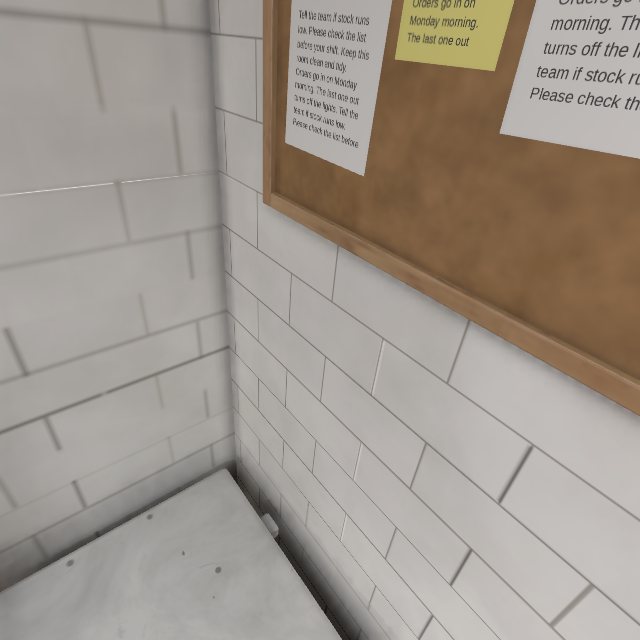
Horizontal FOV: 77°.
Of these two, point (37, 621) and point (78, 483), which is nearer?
point (37, 621)

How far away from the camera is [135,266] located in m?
0.705

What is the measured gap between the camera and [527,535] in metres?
0.424

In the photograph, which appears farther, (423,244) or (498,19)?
(423,244)

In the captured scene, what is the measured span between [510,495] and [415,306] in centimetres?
22.3

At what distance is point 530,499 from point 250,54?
63.6 cm

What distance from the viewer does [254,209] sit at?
660 millimetres

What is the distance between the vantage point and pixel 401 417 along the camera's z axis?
52.7 centimetres

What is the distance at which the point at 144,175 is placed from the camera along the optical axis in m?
0.642

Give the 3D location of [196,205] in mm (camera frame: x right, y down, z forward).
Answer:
(-221, -205, 721)

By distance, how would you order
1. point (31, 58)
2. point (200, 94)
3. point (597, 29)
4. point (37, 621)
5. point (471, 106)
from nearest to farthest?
point (597, 29)
point (471, 106)
point (31, 58)
point (200, 94)
point (37, 621)

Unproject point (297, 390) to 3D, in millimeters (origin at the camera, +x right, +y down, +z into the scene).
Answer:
(-41, 129, 737)

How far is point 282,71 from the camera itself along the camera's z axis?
482mm

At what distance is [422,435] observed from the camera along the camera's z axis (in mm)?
506

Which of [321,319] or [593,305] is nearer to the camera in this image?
[593,305]

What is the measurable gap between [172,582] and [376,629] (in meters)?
0.411

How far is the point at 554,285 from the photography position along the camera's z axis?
31.1 centimetres

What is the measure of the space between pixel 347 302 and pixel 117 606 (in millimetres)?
732

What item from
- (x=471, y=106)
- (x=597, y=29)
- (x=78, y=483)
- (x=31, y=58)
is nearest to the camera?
(x=597, y=29)

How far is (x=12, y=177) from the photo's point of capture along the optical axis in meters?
0.539

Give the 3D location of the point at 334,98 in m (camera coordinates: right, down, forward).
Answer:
(0.015, -0.236, 0.429)

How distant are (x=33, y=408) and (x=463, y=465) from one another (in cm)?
71.9

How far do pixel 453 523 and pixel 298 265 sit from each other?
0.408 m
